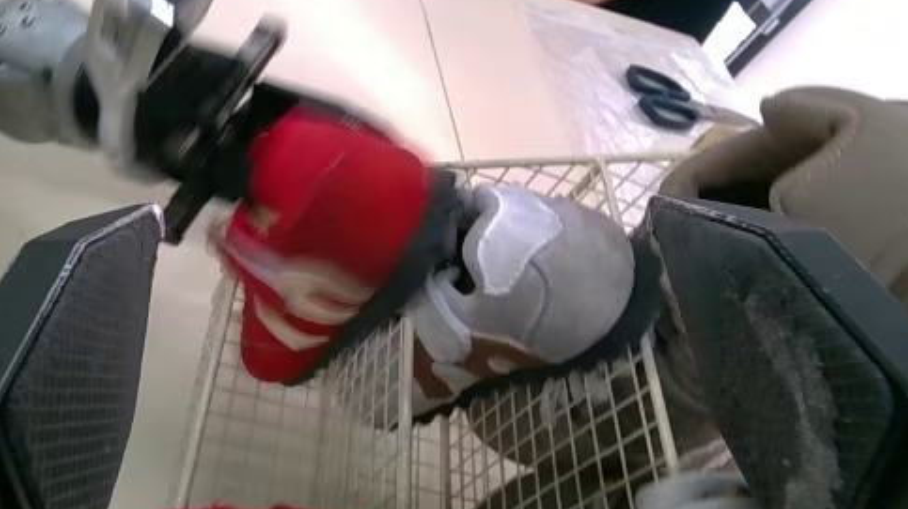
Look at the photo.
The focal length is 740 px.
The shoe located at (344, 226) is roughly 67 mm across.
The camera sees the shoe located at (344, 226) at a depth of 233 mm.
